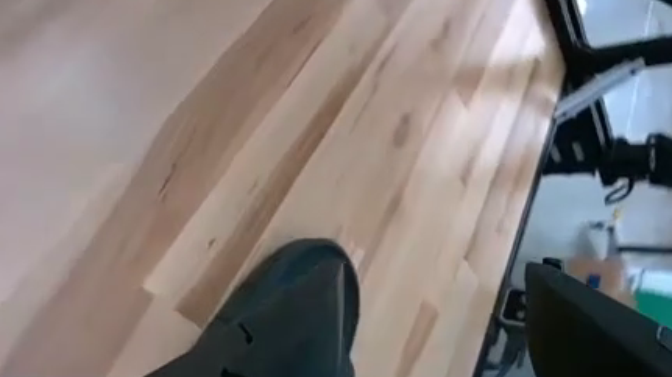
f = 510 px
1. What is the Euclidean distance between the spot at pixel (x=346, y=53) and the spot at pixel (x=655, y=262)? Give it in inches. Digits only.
177.9
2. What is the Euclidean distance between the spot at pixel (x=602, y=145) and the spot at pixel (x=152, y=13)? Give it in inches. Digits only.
31.8
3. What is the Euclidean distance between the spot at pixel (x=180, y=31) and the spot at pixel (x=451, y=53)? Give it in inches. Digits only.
11.7
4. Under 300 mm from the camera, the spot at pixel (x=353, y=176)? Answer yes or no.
no
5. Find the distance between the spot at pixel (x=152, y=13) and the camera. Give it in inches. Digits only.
10.7
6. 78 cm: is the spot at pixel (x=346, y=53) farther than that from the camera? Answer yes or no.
no
